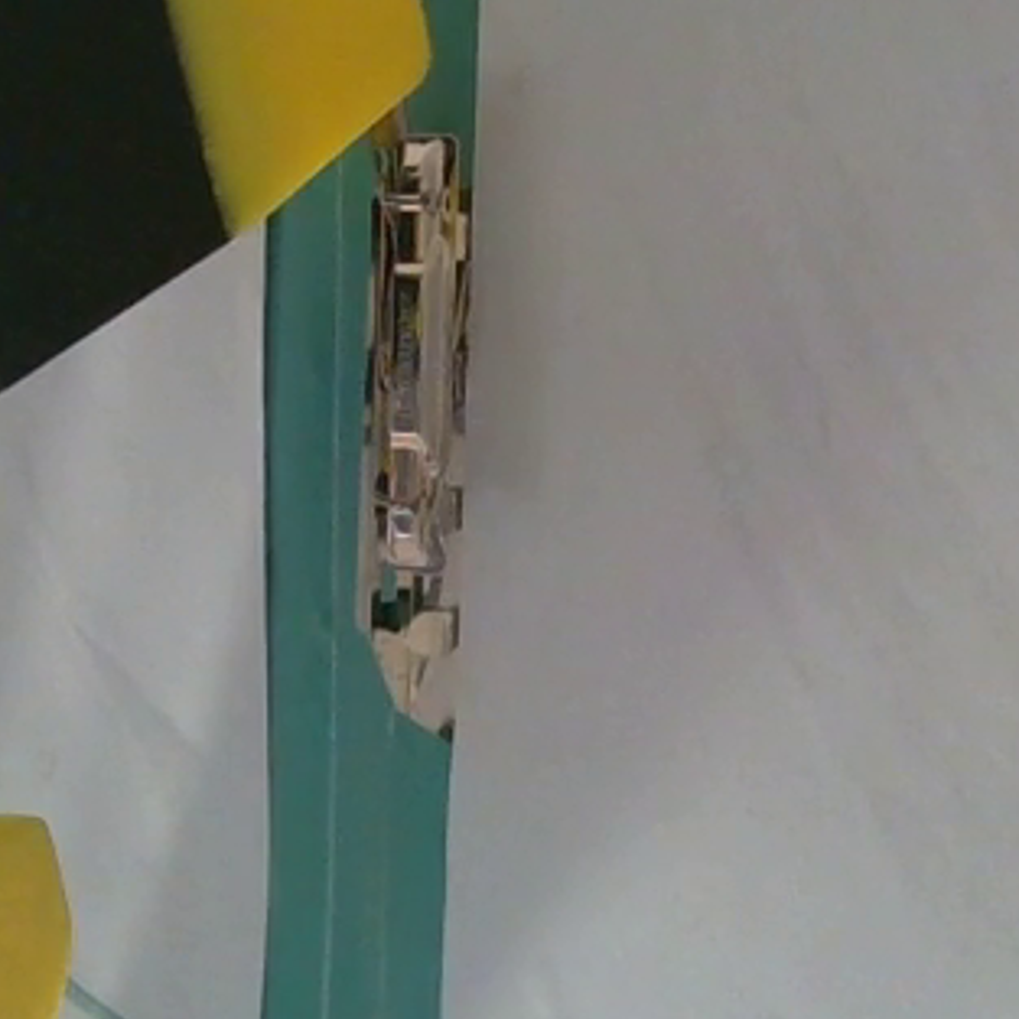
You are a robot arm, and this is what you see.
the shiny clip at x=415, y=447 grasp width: 0.7 in.
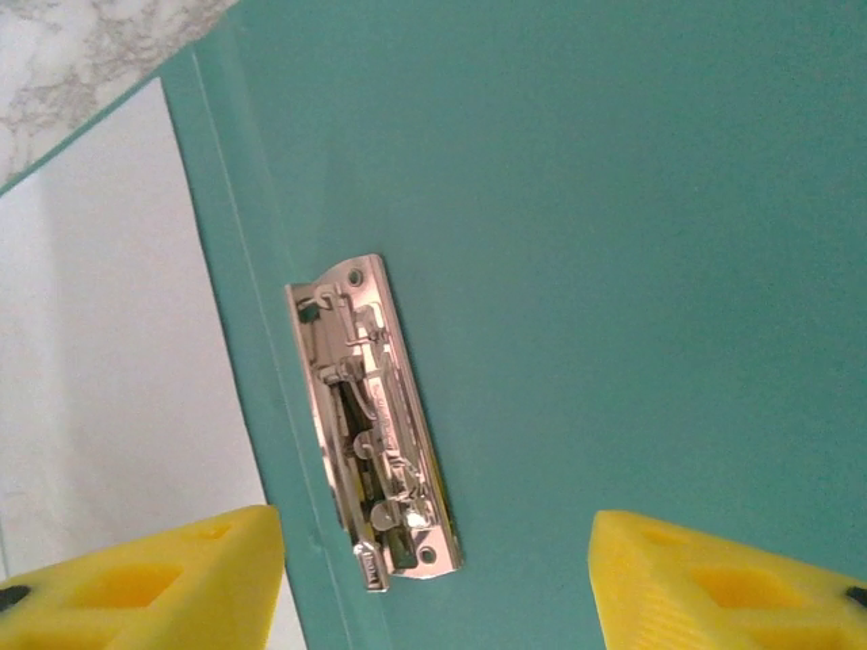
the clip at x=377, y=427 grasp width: 1.3 in.
